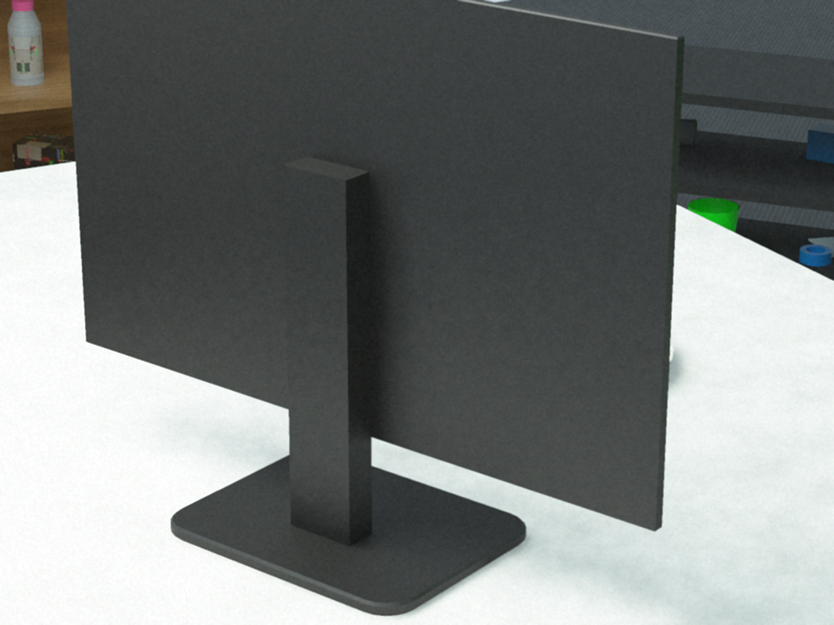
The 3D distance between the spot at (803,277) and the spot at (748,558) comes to 0.59 meters.
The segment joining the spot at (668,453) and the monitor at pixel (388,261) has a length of 0.35 meters.
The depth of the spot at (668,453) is 1.71 meters.
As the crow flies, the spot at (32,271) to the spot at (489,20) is 0.85 meters.
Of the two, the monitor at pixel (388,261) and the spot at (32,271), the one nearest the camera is the monitor at pixel (388,261).
